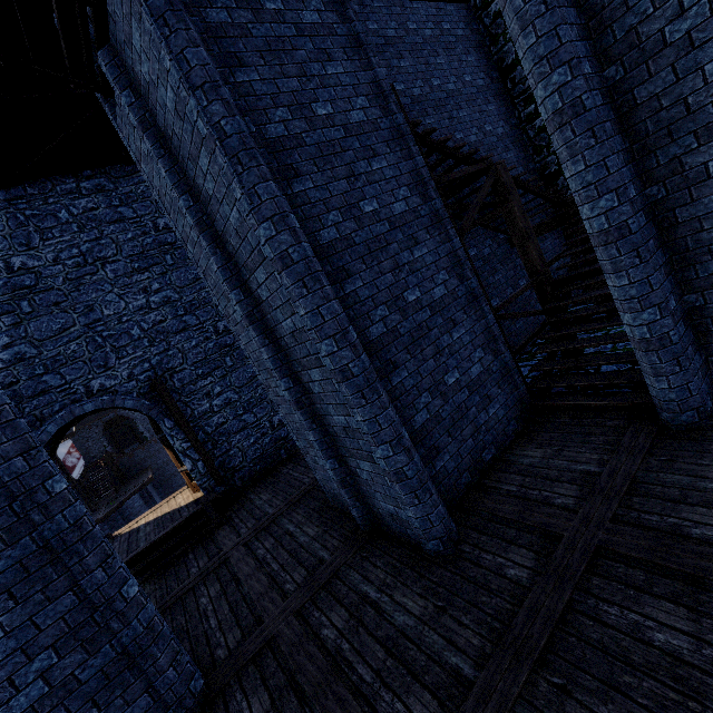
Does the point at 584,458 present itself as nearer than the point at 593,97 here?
No

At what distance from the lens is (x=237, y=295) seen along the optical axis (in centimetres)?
528

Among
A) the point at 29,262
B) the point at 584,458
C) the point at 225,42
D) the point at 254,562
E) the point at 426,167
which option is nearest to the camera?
the point at 225,42

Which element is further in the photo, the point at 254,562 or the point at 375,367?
the point at 254,562

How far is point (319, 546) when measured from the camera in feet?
20.6

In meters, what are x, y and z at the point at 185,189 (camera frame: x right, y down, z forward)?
(-2.42, -2.35, 5.04)

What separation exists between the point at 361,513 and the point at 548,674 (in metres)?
3.24

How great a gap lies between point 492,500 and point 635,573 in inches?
74.8

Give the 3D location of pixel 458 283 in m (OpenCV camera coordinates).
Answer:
(1.78, -1.27, 6.21)

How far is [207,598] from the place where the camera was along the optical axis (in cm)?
643

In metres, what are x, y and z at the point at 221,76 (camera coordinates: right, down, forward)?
(-1.52, -3.14, 3.99)

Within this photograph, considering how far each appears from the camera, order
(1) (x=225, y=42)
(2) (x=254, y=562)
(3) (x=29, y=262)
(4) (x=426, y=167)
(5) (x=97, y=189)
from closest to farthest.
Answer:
(1) (x=225, y=42) → (4) (x=426, y=167) → (2) (x=254, y=562) → (3) (x=29, y=262) → (5) (x=97, y=189)

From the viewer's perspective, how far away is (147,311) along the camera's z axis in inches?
397

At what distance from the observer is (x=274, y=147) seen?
4.71 metres

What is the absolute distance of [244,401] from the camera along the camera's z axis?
11133 mm

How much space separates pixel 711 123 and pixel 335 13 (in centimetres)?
529

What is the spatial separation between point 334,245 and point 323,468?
4010 millimetres

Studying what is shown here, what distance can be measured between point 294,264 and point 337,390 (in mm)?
1647

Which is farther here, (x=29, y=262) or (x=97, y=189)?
(x=97, y=189)

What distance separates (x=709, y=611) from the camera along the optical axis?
9.51 feet

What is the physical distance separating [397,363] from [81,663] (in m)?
5.01

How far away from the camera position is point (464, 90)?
33.7 ft

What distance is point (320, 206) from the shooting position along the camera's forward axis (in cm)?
496
